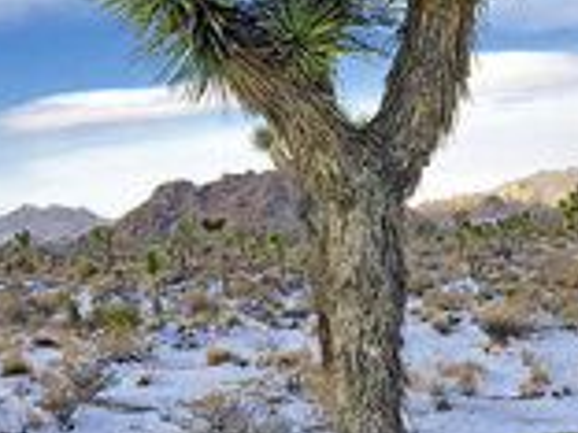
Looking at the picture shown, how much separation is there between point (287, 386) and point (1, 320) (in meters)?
11.2

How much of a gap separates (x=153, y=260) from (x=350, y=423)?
31.3 metres

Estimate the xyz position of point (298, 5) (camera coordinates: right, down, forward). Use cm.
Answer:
(8, -128, 813)

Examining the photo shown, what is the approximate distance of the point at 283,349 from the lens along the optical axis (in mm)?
23816

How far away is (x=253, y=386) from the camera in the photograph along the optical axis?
1915 cm

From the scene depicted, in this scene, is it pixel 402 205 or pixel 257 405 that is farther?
pixel 257 405

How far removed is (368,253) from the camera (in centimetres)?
816

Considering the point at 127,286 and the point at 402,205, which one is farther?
the point at 127,286

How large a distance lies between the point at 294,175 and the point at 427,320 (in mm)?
17019

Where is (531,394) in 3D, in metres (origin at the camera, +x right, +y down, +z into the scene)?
(3.55, 2.58, 19.19)

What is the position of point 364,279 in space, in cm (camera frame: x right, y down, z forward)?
(49, 38, 817)

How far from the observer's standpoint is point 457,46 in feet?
27.0

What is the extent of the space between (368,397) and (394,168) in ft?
4.66

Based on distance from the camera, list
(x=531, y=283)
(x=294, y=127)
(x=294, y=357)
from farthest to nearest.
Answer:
(x=531, y=283) → (x=294, y=357) → (x=294, y=127)

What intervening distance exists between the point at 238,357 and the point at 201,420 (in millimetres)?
6775

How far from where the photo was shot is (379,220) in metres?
8.19

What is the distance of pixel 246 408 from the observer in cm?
1597

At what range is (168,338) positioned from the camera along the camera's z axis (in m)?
25.7

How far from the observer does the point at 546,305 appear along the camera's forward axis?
2816 centimetres

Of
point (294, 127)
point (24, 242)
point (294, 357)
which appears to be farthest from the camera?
point (24, 242)

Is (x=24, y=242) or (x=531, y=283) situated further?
(x=24, y=242)

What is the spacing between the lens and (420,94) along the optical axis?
8183 mm

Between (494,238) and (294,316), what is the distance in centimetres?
2581
